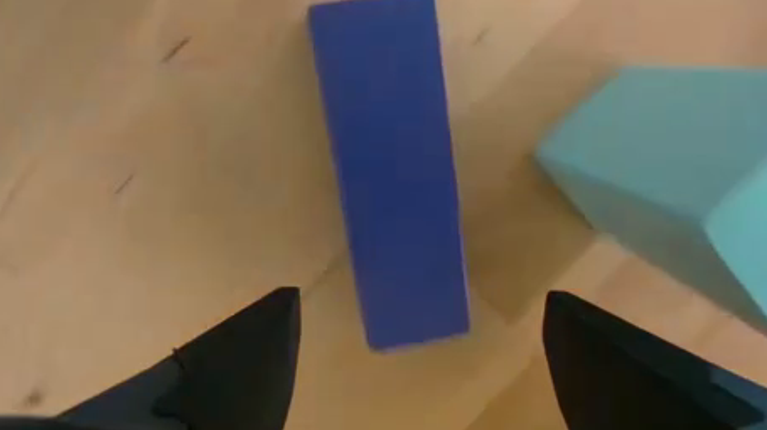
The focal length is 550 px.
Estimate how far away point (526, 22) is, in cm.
12.3
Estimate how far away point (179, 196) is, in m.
0.124
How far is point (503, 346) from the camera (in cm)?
14.3
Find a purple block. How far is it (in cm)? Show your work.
Pixel: (390, 166)
Endpoints: (339, 178), (454, 162)
Span in pixels = √((454 - 339)² + (178 - 162)²) = 116 px
Real span ≈ 2.6 cm
Depth = focal length × real span / span in pixels = 550 × 2.6 / 116 = 12.3 cm
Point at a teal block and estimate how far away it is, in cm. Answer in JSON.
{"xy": [722, 199], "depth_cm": 8.3}
